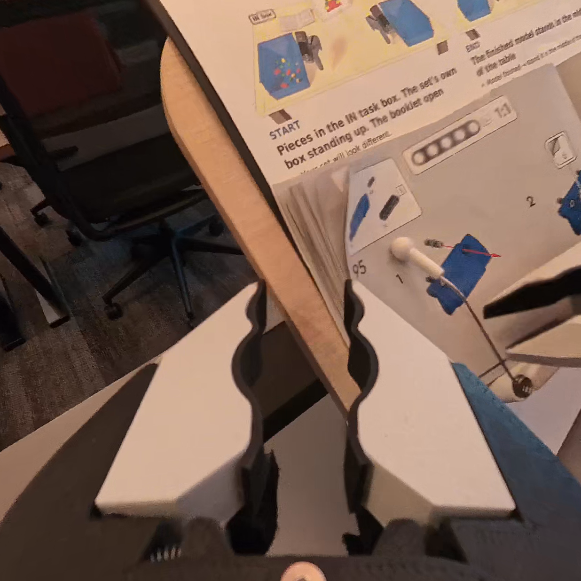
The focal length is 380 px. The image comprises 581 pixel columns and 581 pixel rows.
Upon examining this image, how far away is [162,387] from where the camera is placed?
8.6 centimetres

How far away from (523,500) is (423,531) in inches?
0.70

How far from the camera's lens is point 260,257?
168 mm

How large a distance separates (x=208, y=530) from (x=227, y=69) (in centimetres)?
17.5

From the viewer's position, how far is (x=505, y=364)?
182mm

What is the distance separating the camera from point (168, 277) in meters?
1.730

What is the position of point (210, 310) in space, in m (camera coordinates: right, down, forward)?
(-0.321, 0.090, 1.541)

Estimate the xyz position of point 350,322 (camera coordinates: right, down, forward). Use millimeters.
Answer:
(20, 11, 126)

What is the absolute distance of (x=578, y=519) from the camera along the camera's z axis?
56 mm

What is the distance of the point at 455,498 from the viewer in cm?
5.9

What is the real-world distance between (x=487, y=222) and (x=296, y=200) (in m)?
0.099

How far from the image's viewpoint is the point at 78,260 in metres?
1.938

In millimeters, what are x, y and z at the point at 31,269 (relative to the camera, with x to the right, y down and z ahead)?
(-1095, -78, 1672)

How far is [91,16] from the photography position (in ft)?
2.893

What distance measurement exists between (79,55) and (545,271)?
1.102 meters

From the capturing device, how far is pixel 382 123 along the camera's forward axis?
192mm
